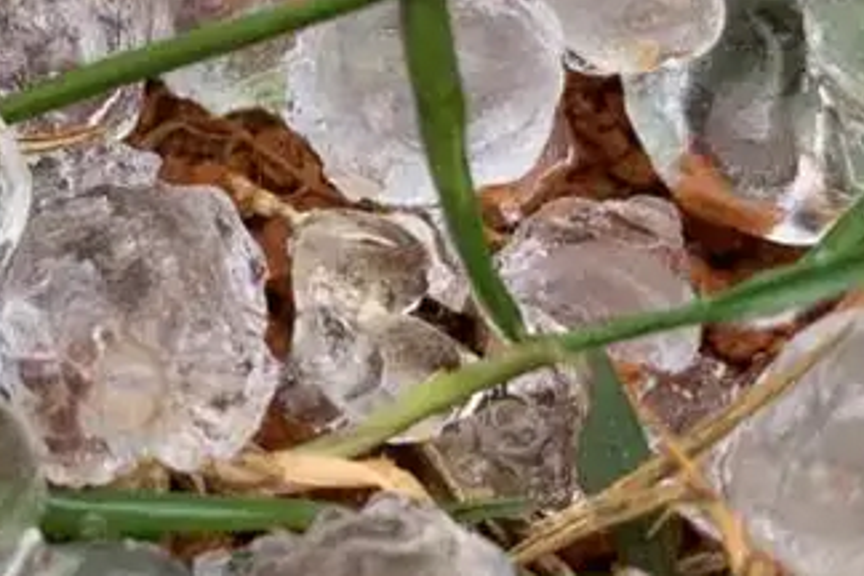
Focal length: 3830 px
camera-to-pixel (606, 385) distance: 29.3 cm.
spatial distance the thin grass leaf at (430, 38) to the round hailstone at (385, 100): 2.1 cm.
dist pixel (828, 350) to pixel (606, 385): 1.8 cm.
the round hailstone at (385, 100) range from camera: 30.0 cm.
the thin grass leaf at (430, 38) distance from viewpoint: 28.0 cm.
